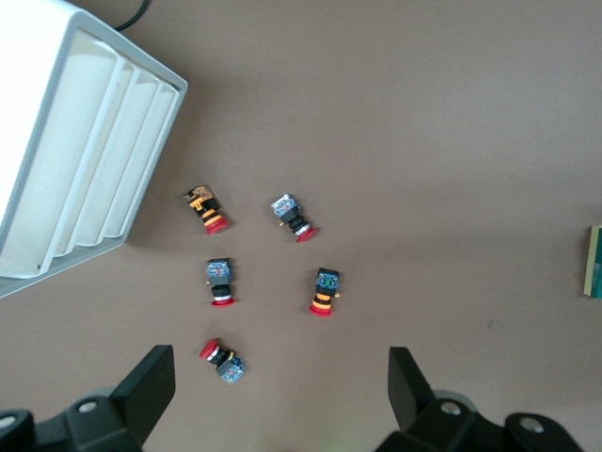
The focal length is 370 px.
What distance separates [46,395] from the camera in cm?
66.0

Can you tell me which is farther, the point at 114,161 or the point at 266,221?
the point at 266,221

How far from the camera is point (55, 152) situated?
342 millimetres

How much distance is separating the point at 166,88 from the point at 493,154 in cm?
51.3

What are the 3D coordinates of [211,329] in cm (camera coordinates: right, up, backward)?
(-16.3, -17.4, -64.0)

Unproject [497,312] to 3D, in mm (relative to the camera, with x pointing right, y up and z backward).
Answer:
(339, -144, -636)

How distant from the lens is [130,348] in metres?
0.646

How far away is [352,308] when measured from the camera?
634 millimetres

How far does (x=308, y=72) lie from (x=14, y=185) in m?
0.417

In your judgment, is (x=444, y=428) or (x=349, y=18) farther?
(x=349, y=18)

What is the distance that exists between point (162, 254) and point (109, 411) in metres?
0.543

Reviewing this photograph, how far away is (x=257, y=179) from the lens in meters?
0.595

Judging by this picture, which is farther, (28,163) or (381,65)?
(381,65)

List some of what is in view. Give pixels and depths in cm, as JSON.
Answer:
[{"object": "red-capped buttons", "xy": [226, 363], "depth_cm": 63.0}]

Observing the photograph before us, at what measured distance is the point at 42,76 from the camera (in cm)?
29.3

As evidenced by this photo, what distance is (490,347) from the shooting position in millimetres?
648

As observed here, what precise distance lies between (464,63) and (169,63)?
459 mm

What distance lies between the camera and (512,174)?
59.5 centimetres
